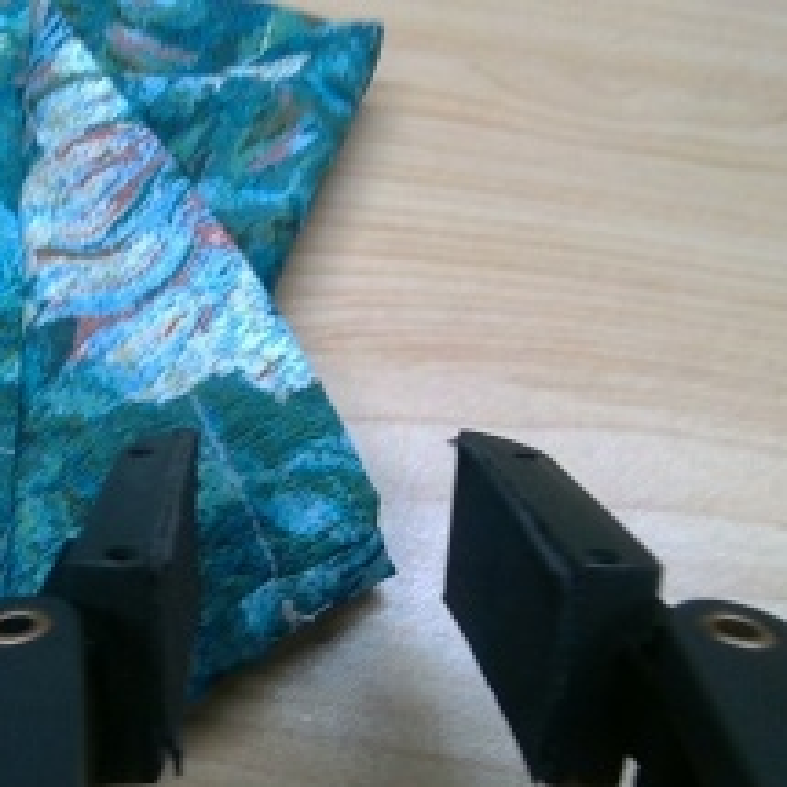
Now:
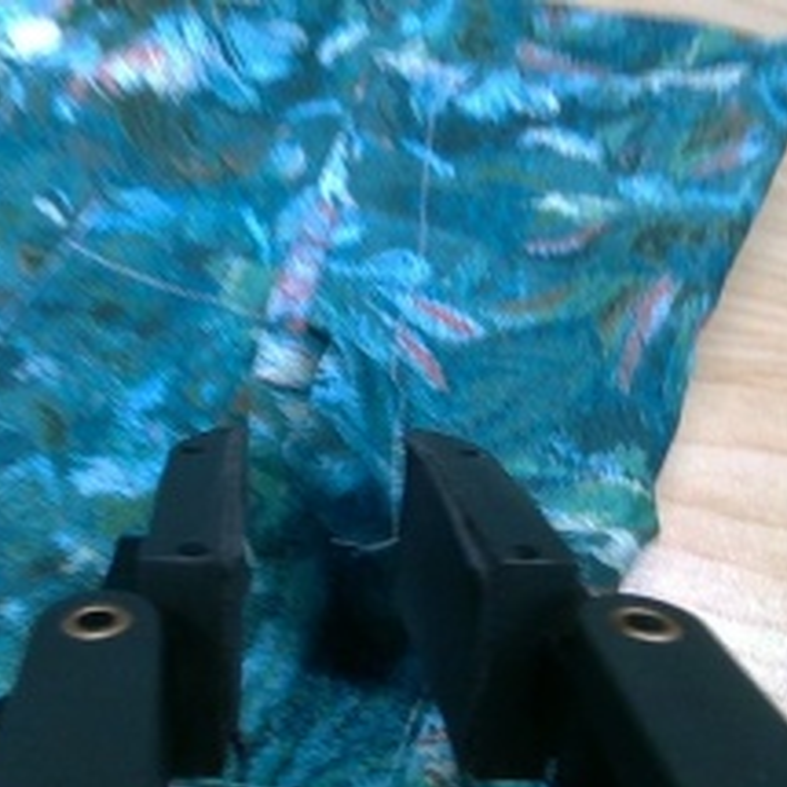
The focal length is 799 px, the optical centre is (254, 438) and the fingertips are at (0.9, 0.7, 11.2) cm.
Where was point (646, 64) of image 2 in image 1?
[226, 46]
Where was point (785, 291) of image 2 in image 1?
[379, 239]
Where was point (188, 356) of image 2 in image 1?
out of view
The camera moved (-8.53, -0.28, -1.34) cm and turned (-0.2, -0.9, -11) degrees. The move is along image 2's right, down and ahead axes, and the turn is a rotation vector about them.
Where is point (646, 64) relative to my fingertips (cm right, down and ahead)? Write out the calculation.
Same point in image 1: (226, 46)
Lens distortion: small
Corrected for the turn = (226, 46) rotated by (0.2, 0.9, 11) degrees = (314, 45)
Shift in x = 314 - 646 = -332 px
Pixels from centre = 314 - 254 = 60 px
Depth = (focal length * move right - pixels from centre * move ahead) / shift = (799 * (-8.53) - 60 * (-1.34)) / (-332) = (-6815.47 - (-80.4)) / (-332) = -6735.07 / (-332) = 20.3 cm
Right of the camera ≈ 10.1 cm
Down from the camera ≈ -9.6 cm
From the fingertips = (right, down, depth) - fingertips = (10.1, -9.6, 20.3) - (0.9, 0.7, 11.2) = (9.2, -10.3, 9.1) cm
If I closed now, would that point be between the fingertips? no
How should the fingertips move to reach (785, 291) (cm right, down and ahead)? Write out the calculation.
Same point in image 1: (379, 239)
Lens distortion: small
Corrected for the turn = (379, 239) rotated by (0.2, 0.9, 11) degrees = (428, 264)
Shift in x = 428 - 785 = -357 px
Pixels from centre = 428 - 254 = 174 px
Depth = (focal length * move right - pixels from centre * move ahead) / shift = (799 * (-8.53) - 174 * (-1.34)) / (-357) = (-6815.47 - (-233.16)) / (-357) = -6582.31 / (-357) = 18.4 cm
Right of the camera = (x - centre x) * depth / focal length = (785 - 254) * 18.4 / 799 = 12.2 cm
Down from the camera = (y - centre y) * depth / focal length = (291 - 438) * 18.4 / 799 = -3.4 cm
From the fingertips = (right, down, depth) - fingertips = (12.2, -3.4, 18.4) - (0.9, 0.7, 11.2) = (11.3, -4.1, 7.2) cm
If I closed now, would that point be between the fingertips? no
